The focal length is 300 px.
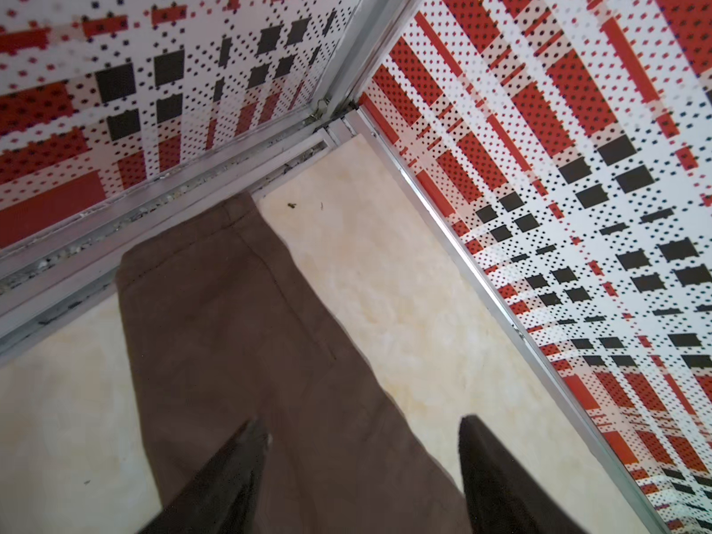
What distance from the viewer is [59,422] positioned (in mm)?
164

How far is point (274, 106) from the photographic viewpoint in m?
0.318

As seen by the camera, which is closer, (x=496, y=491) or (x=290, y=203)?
(x=496, y=491)

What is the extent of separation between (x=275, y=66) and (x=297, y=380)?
246 mm

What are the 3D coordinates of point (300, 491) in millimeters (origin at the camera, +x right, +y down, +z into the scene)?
(-39, 148, 213)

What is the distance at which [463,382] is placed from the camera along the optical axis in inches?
12.57

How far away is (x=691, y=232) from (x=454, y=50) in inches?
10.40

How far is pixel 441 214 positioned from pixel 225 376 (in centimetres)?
31.1

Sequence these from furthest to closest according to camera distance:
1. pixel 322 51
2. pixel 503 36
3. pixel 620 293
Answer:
pixel 620 293 > pixel 322 51 > pixel 503 36

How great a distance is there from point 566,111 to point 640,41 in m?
0.059

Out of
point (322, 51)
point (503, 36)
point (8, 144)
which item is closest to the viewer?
point (8, 144)

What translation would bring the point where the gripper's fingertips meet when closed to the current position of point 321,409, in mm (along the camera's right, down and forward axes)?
(-28, 54, 140)

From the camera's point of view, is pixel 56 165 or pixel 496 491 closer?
pixel 496 491

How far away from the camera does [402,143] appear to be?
379 mm

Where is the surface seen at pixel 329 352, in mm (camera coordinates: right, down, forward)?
(-22, 67, 250)

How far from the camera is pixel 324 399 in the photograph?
9.36 inches

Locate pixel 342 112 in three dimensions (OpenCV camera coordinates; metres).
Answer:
(-0.016, -0.177, 0.366)

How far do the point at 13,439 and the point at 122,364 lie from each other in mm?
51

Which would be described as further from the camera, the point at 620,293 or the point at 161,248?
the point at 620,293

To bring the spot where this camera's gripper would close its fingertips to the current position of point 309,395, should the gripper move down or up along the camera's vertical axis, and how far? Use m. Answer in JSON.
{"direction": "down", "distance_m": 0.044}

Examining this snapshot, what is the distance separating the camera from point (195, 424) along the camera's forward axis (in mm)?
193

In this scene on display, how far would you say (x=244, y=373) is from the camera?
0.215 metres

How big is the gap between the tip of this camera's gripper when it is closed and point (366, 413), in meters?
0.170

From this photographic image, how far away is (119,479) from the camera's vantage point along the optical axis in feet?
0.558

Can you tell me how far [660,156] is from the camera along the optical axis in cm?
24.3

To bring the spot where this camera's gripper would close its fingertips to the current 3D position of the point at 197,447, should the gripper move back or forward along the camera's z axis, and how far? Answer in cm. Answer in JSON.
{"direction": "forward", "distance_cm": 9.5}

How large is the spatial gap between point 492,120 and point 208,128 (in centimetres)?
27.2
